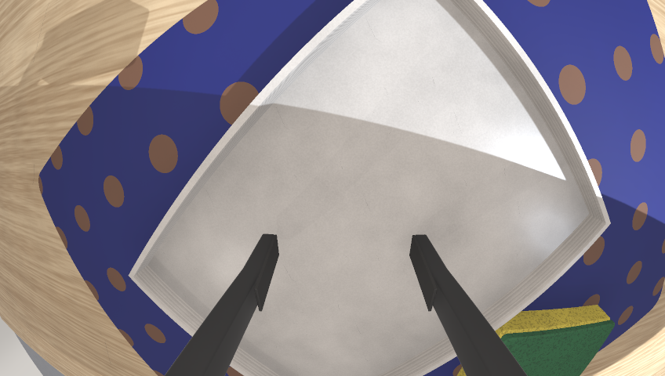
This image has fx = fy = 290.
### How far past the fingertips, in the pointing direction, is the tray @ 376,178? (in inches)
About 0.3 in, forward only.

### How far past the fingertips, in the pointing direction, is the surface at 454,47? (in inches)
About 0.5 in, forward only.

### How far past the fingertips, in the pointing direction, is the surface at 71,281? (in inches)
About 0.8 in, forward only.

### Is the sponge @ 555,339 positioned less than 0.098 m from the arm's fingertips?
no

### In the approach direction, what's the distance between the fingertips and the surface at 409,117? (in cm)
The surface at 409,117: 1.1 cm.

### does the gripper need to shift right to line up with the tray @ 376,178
yes

